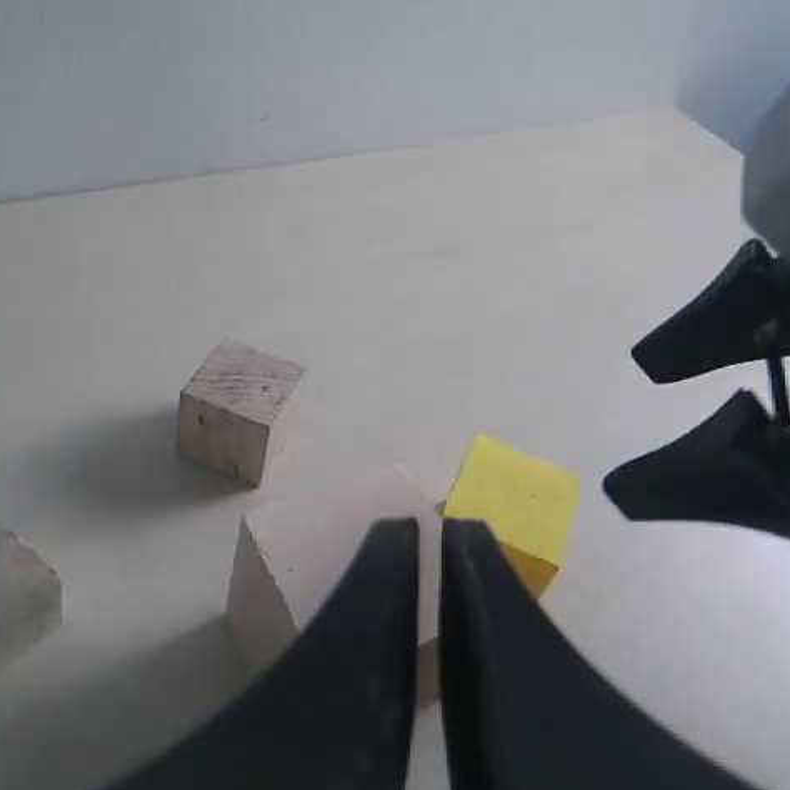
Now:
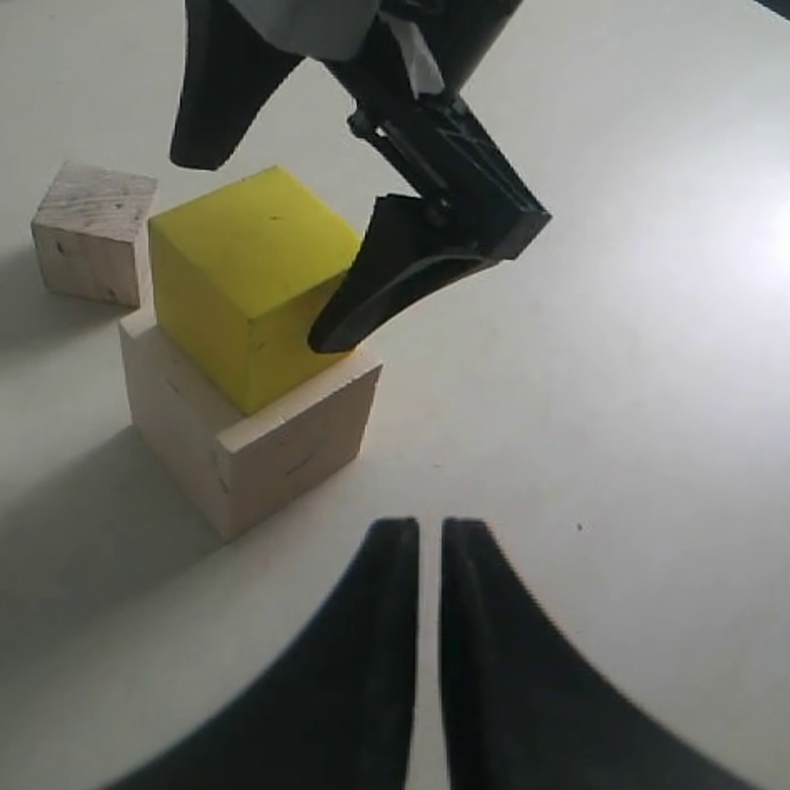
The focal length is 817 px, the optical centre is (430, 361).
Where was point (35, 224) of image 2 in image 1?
[185, 394]
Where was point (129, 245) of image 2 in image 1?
[265, 428]
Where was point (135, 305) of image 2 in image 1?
[255, 484]
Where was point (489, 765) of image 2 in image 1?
on the gripper
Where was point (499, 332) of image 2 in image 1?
[612, 579]
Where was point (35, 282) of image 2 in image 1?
[168, 444]
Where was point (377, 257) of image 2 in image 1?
moved
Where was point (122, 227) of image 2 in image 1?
[262, 409]
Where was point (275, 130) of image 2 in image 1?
[418, 330]
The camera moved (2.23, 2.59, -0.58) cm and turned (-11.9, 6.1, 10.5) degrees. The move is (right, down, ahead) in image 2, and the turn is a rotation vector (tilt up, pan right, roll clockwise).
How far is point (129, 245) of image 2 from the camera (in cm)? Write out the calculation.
Same point in image 1: (265, 428)
Lens distortion: small
Corrected for the turn = (265, 428) rotated by (11.9, -6.1, -10.5) degrees = (172, 296)
Disparity in y = 296 − 245 = 51 px
Pixels from centre = 296 − 361 = -65 px
Depth = (focal length × move down − pixels from centre × move ahead) ÷ disparity = (817 × 2.59 − (-65) × (-0.58)) ÷ 51 = (2116.03 − 37.7) ÷ 51 = 2078.33 ÷ 51 = 40.8 cm
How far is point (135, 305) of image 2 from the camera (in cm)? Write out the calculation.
Same point in image 1: (255, 484)
Lens distortion: small
Corrected for the turn = (255, 484) rotated by (11.9, -6.1, -10.5) degrees = (175, 353)
Disparity in y = 353 − 305 = 48 px
Pixels from centre = 353 − 361 = -8 px
Depth = (focal length × move down − pixels from centre × move ahead) ÷ disparity = (817 × 2.59 − (-8) × (-0.58)) ÷ 48 = (2116.03 − 4.64) ÷ 48 = 2111.39 ÷ 48 = 44.0 cm
